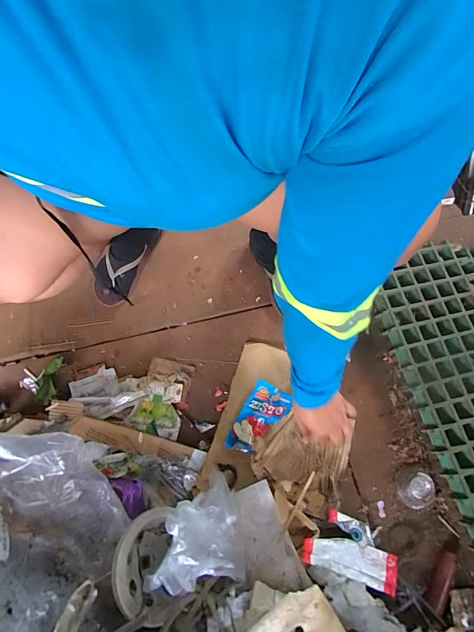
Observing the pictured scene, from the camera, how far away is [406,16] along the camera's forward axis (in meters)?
0.11

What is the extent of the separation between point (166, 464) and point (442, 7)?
644 millimetres

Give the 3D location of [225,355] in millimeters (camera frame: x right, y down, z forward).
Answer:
(-24, 83, 675)

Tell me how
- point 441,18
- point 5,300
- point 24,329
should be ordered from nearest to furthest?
1. point 441,18
2. point 5,300
3. point 24,329

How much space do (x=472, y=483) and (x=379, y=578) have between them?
226mm

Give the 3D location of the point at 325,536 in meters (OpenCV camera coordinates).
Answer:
(0.153, 0.383, 0.559)

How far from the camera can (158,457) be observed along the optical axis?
0.60 meters

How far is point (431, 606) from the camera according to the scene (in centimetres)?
53.8

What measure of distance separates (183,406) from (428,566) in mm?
522

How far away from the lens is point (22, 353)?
0.66 metres

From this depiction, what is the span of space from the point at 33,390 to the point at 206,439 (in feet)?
1.17

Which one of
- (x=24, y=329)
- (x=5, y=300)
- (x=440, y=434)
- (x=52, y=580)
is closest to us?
(x=5, y=300)

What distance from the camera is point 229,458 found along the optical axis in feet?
1.97

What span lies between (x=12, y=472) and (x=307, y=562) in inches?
18.56

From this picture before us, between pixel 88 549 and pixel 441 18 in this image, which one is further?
pixel 88 549

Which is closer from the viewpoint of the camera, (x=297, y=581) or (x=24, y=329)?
(x=297, y=581)

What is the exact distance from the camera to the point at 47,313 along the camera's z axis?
2.253 ft

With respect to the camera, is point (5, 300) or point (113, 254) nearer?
point (5, 300)

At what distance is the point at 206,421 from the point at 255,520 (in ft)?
0.62

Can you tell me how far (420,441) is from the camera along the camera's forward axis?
62.0 centimetres

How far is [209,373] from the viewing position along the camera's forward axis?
66.4cm

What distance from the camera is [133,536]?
50.1 cm

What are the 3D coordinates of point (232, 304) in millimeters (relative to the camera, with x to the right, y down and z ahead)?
(-10, -25, 707)
